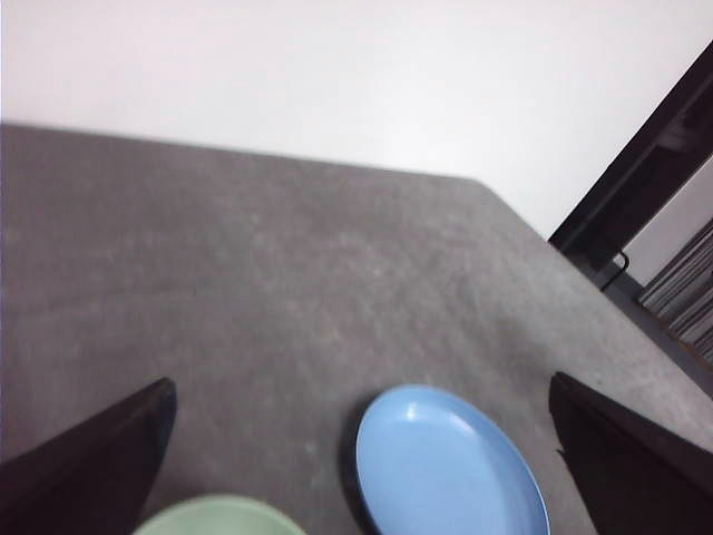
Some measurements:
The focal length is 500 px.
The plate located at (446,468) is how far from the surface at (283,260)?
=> I get 0.303 m.
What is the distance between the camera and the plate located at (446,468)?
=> Depth: 0.488 m.
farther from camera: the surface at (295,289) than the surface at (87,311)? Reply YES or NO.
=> YES
